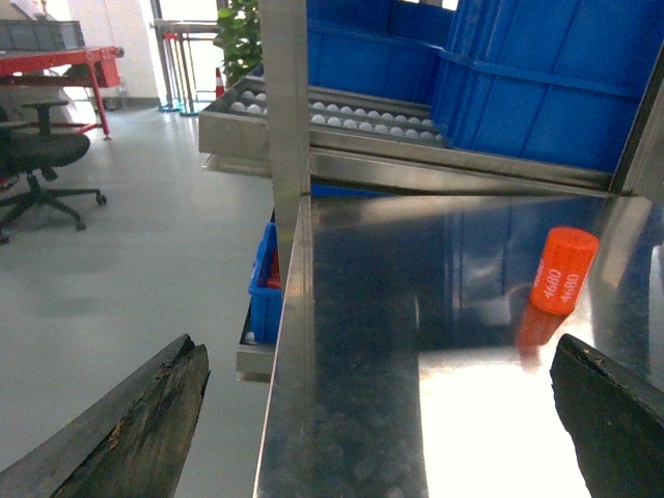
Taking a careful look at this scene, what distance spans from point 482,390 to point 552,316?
147mm

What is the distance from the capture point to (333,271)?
53.0cm

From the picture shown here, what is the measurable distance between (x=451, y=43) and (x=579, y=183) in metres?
0.405

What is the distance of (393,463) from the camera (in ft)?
0.989

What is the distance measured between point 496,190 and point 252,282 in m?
0.578

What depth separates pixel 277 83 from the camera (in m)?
0.634

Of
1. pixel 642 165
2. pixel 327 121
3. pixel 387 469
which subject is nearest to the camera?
pixel 387 469

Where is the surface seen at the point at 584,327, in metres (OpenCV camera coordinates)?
(0.258, 0.072, 0.436)

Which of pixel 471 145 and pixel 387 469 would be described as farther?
pixel 471 145

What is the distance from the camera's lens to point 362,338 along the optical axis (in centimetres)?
42.0

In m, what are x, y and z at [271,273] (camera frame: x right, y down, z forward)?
(-0.182, 0.039, 1.117)

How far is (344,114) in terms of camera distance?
3.466ft

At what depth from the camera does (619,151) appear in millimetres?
804

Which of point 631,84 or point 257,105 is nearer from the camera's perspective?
point 631,84

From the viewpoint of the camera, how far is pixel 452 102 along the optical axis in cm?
87.4

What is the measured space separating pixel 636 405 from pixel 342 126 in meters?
0.950

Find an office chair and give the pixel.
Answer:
(43,157)

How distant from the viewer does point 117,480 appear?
0.068 m
